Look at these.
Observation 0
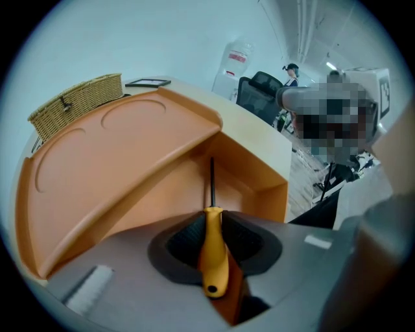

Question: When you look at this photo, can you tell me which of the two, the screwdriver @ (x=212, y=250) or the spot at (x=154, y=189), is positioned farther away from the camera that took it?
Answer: The farther one is the spot at (x=154, y=189).

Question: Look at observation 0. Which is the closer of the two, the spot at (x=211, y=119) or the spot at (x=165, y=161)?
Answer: Closer: the spot at (x=165, y=161)

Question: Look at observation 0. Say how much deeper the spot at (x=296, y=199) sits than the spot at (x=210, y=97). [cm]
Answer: Roughly 75.1cm.

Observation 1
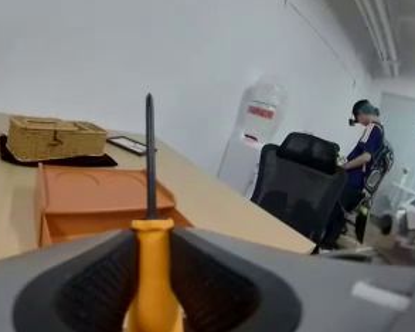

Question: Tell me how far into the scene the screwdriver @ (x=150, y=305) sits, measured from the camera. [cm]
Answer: The screwdriver @ (x=150, y=305) sits about 11.1cm away.

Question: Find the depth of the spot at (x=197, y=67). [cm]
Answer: Close to 123.1cm.

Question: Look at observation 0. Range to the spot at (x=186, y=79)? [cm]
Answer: The depth is 73.5cm.

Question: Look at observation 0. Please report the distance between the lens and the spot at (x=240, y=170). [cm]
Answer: It's roughly 13.7cm from the lens.

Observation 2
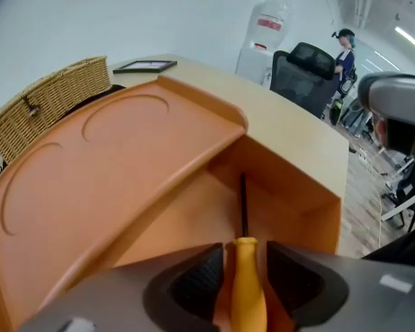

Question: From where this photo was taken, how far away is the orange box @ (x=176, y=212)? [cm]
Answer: Estimated at 12.5cm.

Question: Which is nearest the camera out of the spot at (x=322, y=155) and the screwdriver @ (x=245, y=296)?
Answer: I'd say the screwdriver @ (x=245, y=296).

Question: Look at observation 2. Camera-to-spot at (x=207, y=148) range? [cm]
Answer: It's roughly 9.6cm from the lens.

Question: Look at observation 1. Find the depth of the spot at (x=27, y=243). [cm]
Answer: That's 23.9cm.

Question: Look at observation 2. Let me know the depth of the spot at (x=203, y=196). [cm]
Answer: Around 13.7cm.

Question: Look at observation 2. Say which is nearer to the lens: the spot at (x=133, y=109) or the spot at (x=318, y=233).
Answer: That would be the spot at (x=318, y=233).

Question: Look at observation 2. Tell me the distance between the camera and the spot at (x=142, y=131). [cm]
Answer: The spot at (x=142, y=131) sits about 10.5cm away.

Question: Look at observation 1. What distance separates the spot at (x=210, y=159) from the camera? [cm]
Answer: The spot at (x=210, y=159) sits about 161.1cm away.

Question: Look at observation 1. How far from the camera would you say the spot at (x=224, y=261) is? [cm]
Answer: Estimated at 8.6cm.

